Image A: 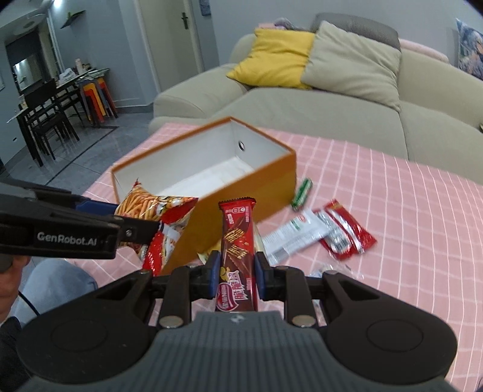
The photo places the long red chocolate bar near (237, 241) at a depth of 0.153 m.
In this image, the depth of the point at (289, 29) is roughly 1.018 m.
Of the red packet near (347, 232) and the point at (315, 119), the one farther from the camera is the point at (315, 119).
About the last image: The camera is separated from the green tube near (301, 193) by 0.420 m.
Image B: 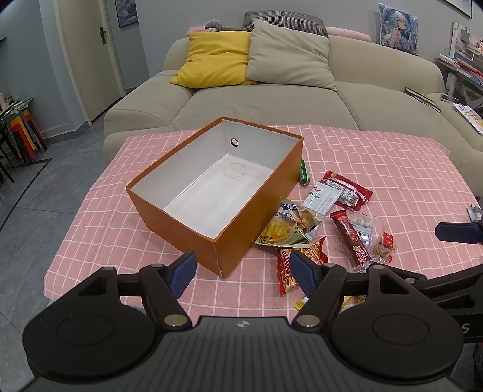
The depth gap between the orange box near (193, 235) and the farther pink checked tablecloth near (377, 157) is 0.259 m.
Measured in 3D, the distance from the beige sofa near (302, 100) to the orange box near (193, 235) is 0.765 m.
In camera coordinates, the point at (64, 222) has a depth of 0.993 m.
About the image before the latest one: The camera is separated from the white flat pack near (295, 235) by 0.359 m.
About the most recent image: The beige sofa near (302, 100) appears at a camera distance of 0.827 m.
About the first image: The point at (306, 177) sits 0.479 m from the camera.
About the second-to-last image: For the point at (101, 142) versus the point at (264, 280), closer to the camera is the point at (264, 280).
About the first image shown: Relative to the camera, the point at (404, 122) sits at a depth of 0.638 m.
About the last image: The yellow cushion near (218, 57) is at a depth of 0.962 m.
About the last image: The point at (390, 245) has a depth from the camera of 0.329 m.
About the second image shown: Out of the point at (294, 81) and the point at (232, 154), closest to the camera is the point at (232, 154).
